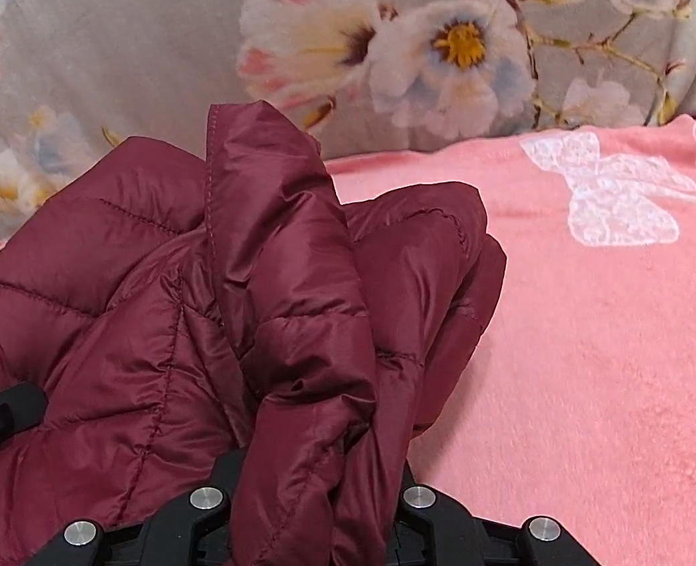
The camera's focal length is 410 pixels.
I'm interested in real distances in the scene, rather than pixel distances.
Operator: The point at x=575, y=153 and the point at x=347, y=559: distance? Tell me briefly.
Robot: About 50.1 cm, straight-line.
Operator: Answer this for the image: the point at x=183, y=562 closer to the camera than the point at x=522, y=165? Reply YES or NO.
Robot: YES
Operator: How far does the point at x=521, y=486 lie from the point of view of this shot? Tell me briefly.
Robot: Roughly 15.0 cm from the viewpoint.
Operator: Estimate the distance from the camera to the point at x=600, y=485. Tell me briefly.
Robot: Looks like 13.6 cm.
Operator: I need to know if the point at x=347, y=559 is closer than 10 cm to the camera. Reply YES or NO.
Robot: YES
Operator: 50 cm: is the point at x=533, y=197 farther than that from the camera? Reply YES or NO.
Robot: NO
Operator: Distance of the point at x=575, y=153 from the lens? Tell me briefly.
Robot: Looks like 42.6 cm.
